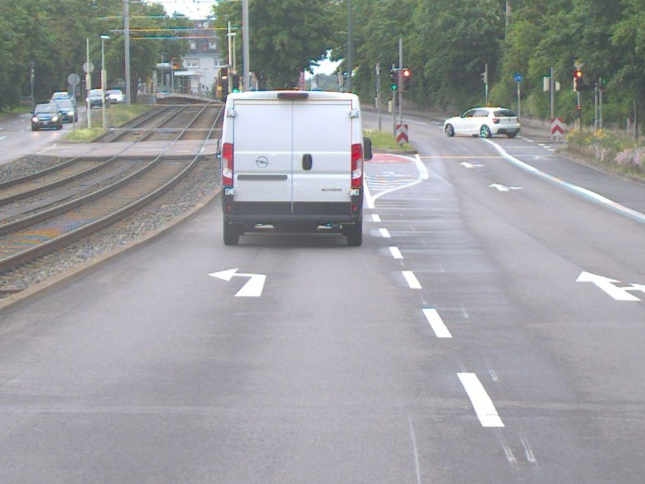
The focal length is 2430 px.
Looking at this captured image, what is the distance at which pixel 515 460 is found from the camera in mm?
12269

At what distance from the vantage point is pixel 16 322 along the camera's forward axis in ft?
67.4

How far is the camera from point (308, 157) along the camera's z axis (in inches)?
1333

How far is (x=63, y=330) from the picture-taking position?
19777mm

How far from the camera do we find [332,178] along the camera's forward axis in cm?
3389

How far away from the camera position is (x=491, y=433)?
1326 cm

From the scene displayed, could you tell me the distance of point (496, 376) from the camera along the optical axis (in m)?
16.4

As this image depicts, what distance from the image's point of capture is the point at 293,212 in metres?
33.9

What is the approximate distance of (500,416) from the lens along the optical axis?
14.1m
